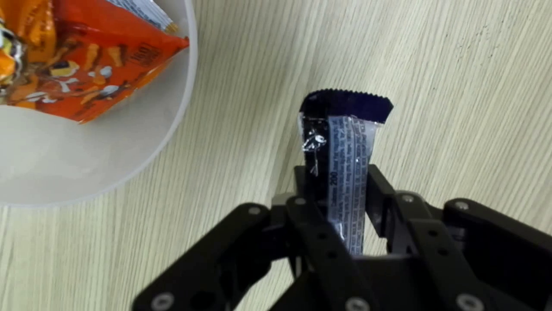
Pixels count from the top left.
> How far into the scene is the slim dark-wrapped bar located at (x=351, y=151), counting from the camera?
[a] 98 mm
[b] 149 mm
b
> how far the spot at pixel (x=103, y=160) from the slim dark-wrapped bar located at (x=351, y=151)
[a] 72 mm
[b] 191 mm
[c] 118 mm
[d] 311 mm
b
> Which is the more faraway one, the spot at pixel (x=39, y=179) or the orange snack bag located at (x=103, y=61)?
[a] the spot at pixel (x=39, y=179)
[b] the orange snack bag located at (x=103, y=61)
a
